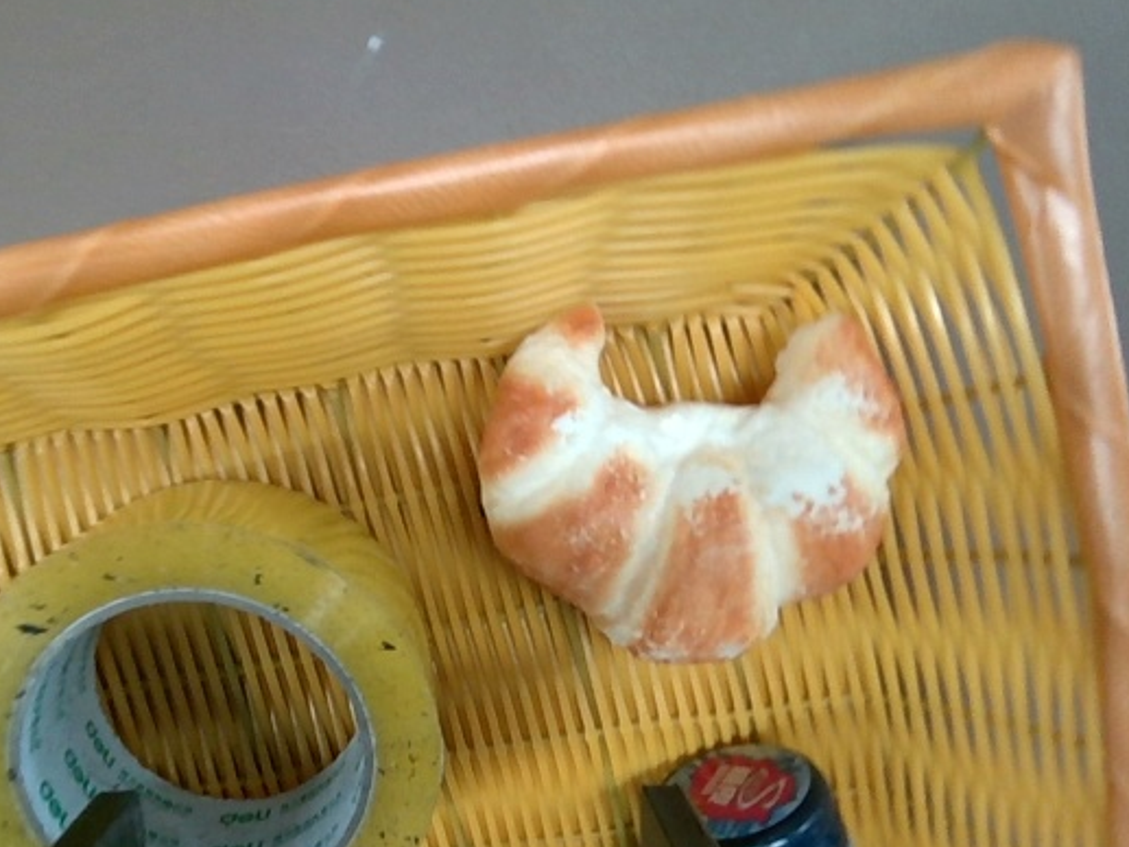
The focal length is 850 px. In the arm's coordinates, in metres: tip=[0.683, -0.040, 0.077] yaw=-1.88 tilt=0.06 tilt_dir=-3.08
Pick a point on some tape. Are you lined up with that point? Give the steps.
Tape: at (405, 710)
Going straight down, the gripper lands at: (398, 737)
Offset right in the picture ≈ 0.001 m
Offset up in the picture ≈ 0.007 m
Picture right, in the arm's axes = (cos(yaw), sin(yaw)) = (cos(-1.88), sin(-1.88)) = (-0.304, -0.953)
Picture up, in the arm's axes = (-sin(yaw), cos(yaw)) = (0.953, -0.304)
Move = offset right * picture right + offset up * picture up = 0.001 * (-0.304, -0.953) + 0.007 * (0.953, -0.304) = (0.006, -0.003) m
Target = tip + move = (0.683, -0.040) + (0.006, -0.003) = (0.689, -0.043) m
Length of the move = sqrt(0.006^2 + (-0.003)^2) = 0.007 m
Lined up (within 0.02 m)? 0.007 < 0.02, so yes
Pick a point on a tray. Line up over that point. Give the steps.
Tray: at (405, 195)
Going straight down, the gripper lands at: (398, 737)
Offset right in the picture ≈ 0.004 m
Offset up in the picture ≈ 0.113 m
Picture right, in the arm's axes = (cos(yaw), sin(yaw)) = (cos(-1.88), sin(-1.88)) = (-0.304, -0.953)
Picture up, in the arm's axes = (-sin(yaw), cos(yaw)) = (0.953, -0.304)
Move = offset right * picture right + offset up * picture up = 0.004 * (-0.304, -0.953) + 0.113 * (0.953, -0.304) = (0.106, -0.038) m
Target = tip + move = (0.683, -0.040) + (0.106, -0.038) = (0.789, -0.078) m
Length of the move = sqrt(0.106^2 + (-0.038)^2) = 0.113 m
Lined up already (within 0.02 m)? 0.113 >= 0.02, so no
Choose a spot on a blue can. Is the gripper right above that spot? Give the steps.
Blue can: at (763, 819)
Going straight down, the gripper lands at: (398, 737)
Offset right in the picture ≈ 0.091 m
Offset up in the picture ≈ -0.032 m
Picture right, in the arm's axes = (cos(yaw), sin(yaw)) = (cos(-1.88), sin(-1.88)) = (-0.304, -0.953)
Picture up, in the arm's axes = (-sin(yaw), cos(yaw)) = (0.953, -0.304)
Move = offset right * picture right + offset up * picture up = 0.091 * (-0.304, -0.953) + (-0.032) * (0.953, -0.304) = (-0.058, -0.077) m
Target = tip + move = (0.683, -0.040) + (-0.058, -0.077) = (0.625, -0.117) m
Length of the move = sqrt((-0.058)^2 + (-0.077)^2) = 0.096 m
Lined up (within 0.02 m)? 0.096 >= 0.02, so no
